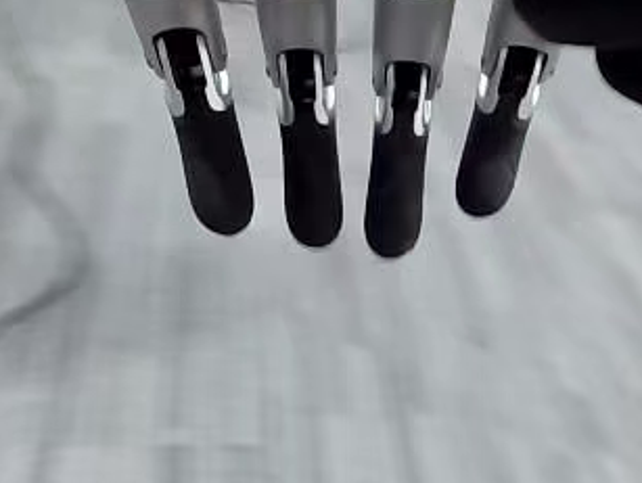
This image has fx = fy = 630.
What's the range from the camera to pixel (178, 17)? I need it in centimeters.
12.4
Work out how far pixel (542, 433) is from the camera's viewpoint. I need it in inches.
28.1
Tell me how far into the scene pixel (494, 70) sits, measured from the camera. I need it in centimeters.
13.0
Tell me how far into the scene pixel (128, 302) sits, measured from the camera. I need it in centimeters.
75.0
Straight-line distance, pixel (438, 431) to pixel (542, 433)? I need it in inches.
5.1
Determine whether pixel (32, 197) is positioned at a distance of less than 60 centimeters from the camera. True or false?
false
